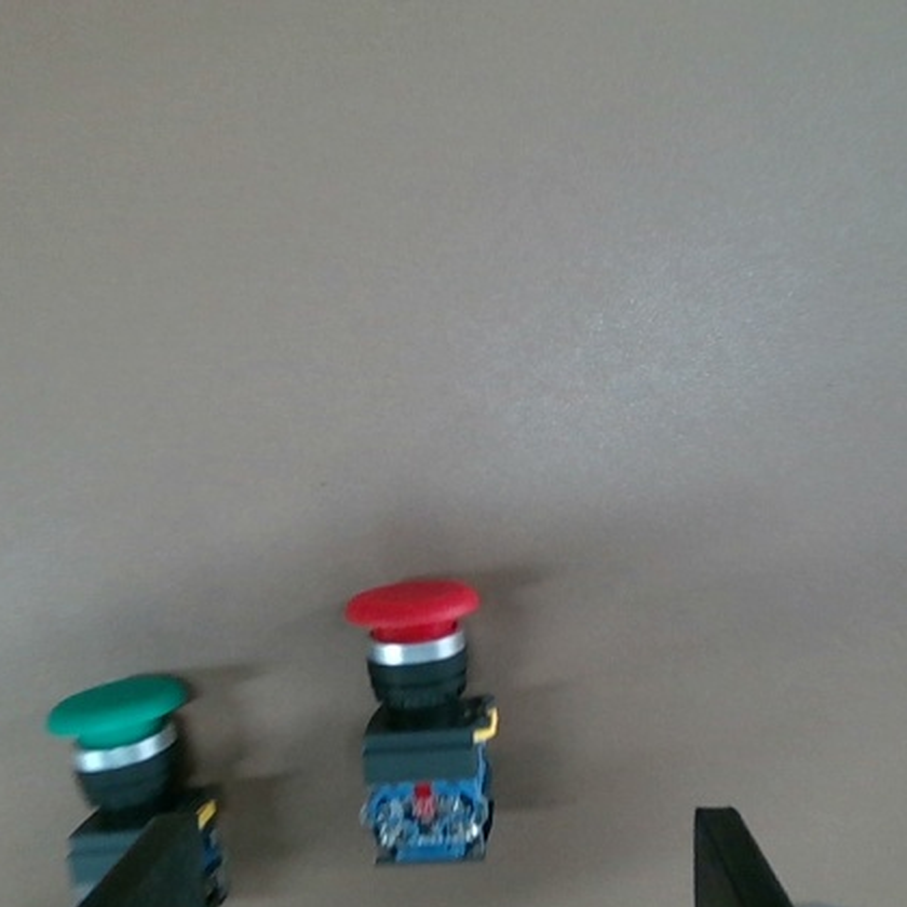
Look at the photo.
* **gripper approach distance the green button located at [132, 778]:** 83 millimetres
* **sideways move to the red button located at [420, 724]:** Left by 13 millimetres
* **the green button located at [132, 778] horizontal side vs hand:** Left
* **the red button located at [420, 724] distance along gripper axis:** 79 millimetres
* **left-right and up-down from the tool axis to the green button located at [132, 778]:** Left by 100 millimetres and down by 27 millimetres
